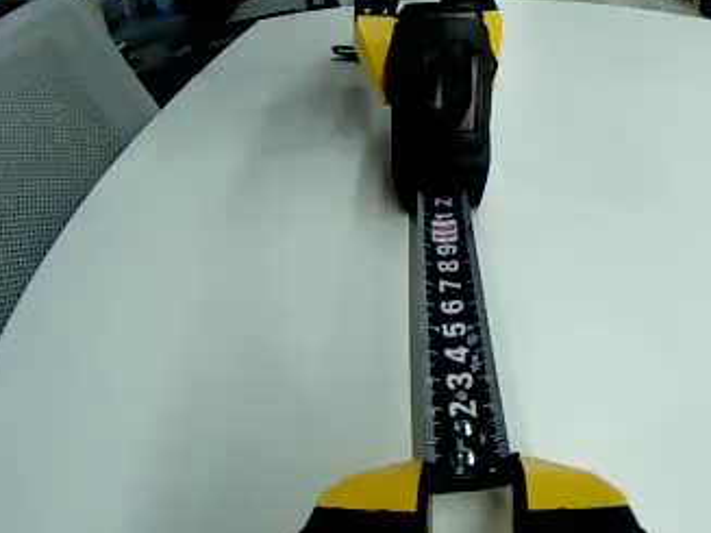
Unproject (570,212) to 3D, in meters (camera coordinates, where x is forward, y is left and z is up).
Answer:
(0.197, -0.100, 0.025)

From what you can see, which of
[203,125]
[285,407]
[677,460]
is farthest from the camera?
[203,125]

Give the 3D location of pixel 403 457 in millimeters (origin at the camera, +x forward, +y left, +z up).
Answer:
(133, -12, -59)

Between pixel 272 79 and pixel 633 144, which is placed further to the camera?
pixel 272 79

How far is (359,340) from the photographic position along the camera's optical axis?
16.8cm

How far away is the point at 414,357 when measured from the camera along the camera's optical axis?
0.511 ft

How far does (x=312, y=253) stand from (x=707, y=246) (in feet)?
0.601

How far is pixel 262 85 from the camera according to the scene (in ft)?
1.192

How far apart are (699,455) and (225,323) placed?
182 millimetres

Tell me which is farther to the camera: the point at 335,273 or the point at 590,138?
the point at 590,138

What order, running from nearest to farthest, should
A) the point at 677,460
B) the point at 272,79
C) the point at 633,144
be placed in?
the point at 677,460, the point at 633,144, the point at 272,79

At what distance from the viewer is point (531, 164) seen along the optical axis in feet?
0.749

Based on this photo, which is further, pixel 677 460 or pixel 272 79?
pixel 272 79

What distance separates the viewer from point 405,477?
0.316ft

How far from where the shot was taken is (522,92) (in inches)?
11.47

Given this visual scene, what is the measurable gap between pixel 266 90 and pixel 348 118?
0.342 ft

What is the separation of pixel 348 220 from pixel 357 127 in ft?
0.306

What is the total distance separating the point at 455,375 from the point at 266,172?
0.562ft

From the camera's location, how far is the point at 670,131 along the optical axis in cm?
23.6

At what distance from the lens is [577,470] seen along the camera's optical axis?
0.089 metres

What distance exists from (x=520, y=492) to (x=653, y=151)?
22.7 centimetres

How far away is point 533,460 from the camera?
0.099 metres

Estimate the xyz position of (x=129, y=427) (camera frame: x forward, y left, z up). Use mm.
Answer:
(156, 91, -61)
